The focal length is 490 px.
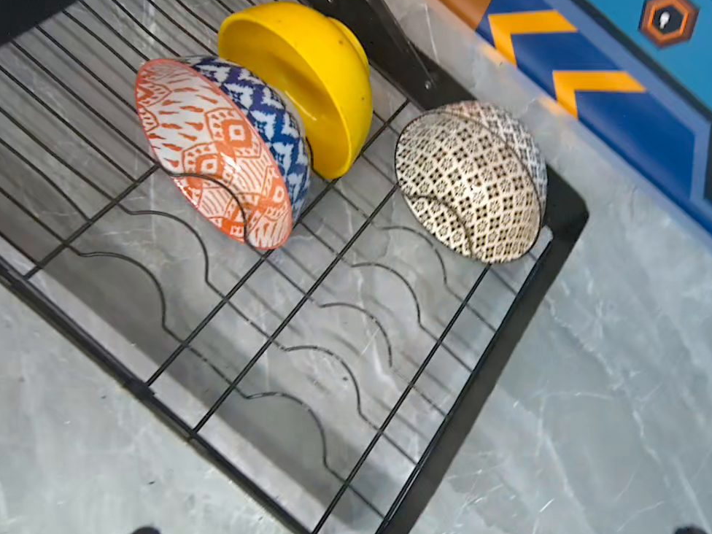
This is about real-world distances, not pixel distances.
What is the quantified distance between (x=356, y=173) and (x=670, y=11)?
28.3 centimetres

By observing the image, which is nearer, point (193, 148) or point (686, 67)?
point (193, 148)

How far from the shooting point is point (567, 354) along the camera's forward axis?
0.385 meters

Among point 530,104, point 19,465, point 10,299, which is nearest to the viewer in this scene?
point 19,465

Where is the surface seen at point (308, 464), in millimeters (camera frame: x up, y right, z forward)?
(-119, -28, 323)

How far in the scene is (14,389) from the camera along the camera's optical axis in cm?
31.7

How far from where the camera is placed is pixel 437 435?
32.1 cm

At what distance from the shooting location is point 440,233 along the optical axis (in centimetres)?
37.9

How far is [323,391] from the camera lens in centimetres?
33.7

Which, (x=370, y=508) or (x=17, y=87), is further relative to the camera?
(x=17, y=87)

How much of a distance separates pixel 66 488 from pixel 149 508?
46 millimetres

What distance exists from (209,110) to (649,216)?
39.8cm

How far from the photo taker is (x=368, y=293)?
358 millimetres

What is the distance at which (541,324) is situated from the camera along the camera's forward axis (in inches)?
15.29

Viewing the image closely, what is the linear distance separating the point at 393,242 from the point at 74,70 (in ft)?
0.824

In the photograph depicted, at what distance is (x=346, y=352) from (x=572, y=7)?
0.346 m

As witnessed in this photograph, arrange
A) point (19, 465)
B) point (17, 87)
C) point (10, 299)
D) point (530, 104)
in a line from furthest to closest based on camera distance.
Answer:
point (530, 104) > point (17, 87) > point (10, 299) > point (19, 465)

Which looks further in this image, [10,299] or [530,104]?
[530,104]

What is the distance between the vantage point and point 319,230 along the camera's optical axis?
1.203 feet

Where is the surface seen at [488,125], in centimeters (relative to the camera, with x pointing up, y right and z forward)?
(8.1, 8.2, 29.3)

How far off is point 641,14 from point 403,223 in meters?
0.263

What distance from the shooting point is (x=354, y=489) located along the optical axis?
31.1 centimetres

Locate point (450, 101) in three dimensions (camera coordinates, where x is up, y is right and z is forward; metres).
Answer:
(0.118, 0.074, 0.369)
